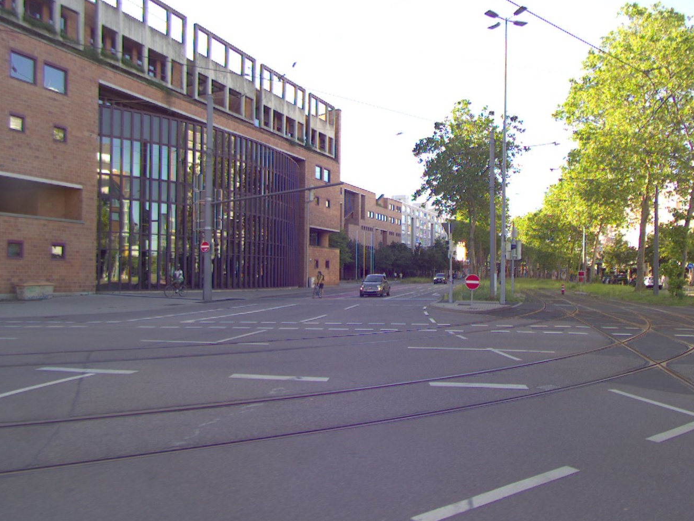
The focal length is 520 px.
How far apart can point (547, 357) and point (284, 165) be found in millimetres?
41019

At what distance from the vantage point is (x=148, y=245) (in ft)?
116

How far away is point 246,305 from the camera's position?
826 inches

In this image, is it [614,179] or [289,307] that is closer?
[289,307]

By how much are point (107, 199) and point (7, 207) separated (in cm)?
628

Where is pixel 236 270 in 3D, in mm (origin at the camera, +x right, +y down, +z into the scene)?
(-8513, 788, 40616)

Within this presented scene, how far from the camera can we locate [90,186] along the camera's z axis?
108 feet

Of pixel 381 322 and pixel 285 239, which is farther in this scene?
pixel 285 239

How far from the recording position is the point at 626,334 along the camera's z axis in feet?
38.1

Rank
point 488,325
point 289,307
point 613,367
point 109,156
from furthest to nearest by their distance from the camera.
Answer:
point 109,156 → point 289,307 → point 488,325 → point 613,367

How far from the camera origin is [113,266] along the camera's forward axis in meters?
36.5

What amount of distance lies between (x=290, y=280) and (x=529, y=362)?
42205 millimetres

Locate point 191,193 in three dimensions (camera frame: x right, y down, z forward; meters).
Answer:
(-11.06, -4.55, 37.35)

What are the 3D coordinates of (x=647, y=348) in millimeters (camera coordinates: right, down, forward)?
(5696, 1605, 9627)

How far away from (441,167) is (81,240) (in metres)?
25.5

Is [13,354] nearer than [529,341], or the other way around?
[13,354]

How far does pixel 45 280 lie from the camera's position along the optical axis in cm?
2876

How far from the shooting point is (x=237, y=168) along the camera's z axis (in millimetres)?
41062

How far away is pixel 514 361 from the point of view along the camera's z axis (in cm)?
797

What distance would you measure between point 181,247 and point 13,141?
38.0ft

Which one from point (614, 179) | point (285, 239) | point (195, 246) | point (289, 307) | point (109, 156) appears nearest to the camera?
point (289, 307)

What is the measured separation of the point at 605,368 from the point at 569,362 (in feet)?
1.80

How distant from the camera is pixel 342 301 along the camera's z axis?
2282 cm
